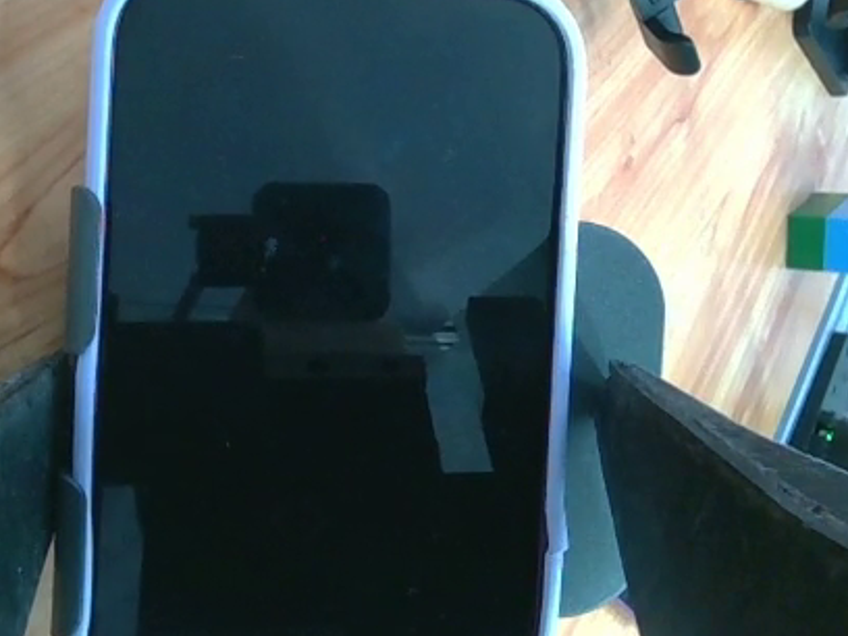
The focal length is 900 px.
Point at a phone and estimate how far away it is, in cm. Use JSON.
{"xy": [331, 156], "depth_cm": 13.4}
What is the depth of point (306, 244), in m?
0.134
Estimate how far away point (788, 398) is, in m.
0.549
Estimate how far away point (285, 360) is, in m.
0.135
